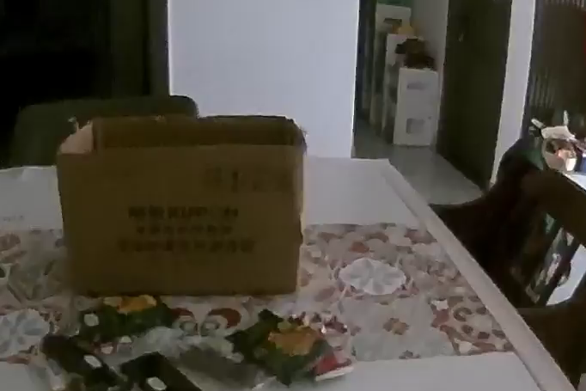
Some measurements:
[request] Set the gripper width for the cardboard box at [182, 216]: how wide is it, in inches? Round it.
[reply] Roughly 9 in.
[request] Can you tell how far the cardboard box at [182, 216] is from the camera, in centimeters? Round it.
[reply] It's roughly 48 cm from the lens.
